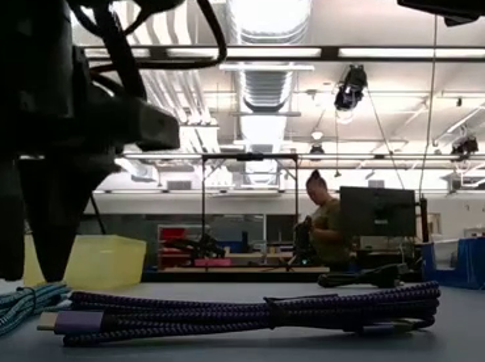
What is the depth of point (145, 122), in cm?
21.1
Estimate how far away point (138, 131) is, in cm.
20.8
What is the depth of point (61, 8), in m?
0.25
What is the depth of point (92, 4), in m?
0.24
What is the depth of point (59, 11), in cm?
24.9
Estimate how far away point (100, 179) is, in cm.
26.7
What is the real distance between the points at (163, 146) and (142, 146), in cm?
4.2
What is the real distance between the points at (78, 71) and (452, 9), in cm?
38.8
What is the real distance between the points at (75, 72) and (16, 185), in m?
0.08
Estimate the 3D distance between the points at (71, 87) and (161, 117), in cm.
7.4
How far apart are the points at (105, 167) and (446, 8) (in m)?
0.40
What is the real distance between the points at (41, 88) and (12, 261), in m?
0.10
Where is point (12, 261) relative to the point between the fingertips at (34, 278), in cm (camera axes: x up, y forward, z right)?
1.0, -0.1, -1.3
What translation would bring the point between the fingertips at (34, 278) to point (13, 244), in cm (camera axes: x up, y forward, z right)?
2.1, 0.2, -1.4
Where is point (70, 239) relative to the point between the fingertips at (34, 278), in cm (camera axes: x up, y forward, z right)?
2.4, -0.2, 2.2
